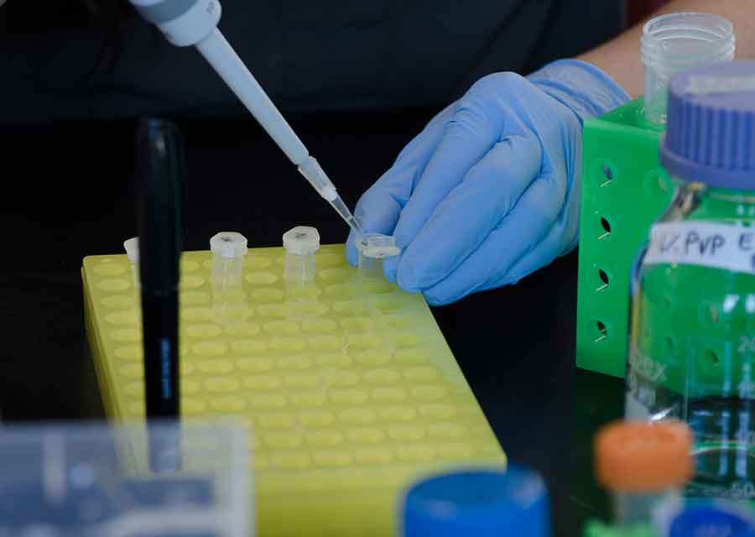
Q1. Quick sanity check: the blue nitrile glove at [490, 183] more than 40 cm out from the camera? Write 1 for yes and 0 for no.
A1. 1

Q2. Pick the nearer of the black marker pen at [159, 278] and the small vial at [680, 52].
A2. The black marker pen

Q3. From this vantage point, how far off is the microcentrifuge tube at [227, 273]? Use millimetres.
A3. 854 mm

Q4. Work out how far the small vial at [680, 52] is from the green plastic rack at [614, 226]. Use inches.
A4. 2.9 in

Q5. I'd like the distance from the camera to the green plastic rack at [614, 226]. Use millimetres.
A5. 779 mm

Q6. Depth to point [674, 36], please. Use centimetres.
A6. 77.3 cm

